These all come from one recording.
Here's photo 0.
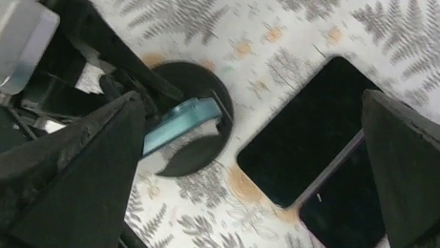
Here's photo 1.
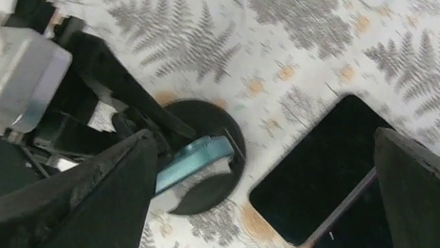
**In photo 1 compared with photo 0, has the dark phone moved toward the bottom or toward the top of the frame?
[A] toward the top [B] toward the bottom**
[B] toward the bottom

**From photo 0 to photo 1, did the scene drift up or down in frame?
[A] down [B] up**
[A] down

